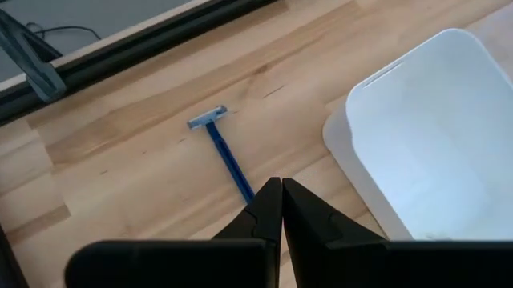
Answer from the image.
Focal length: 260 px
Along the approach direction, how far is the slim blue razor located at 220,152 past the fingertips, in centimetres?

Approx. 14.6 cm

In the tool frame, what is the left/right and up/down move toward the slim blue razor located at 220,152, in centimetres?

4.9 cm to the left, then 3.8 cm down

